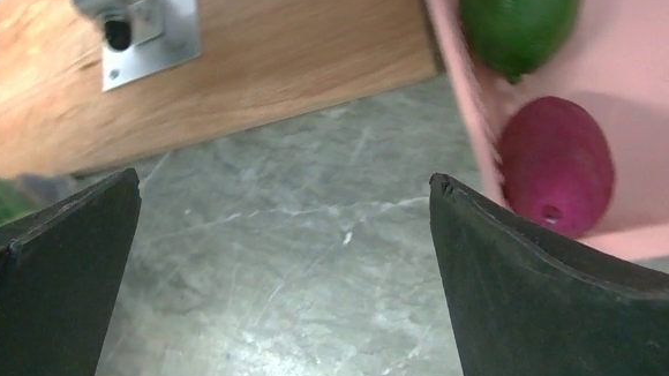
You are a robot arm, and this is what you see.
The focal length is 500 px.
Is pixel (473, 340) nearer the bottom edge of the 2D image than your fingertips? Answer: yes
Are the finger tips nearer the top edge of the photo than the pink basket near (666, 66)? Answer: no
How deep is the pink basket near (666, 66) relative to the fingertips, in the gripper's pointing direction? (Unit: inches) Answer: 4.5 inches
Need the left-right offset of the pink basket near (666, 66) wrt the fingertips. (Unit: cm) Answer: 20.2 centimetres right
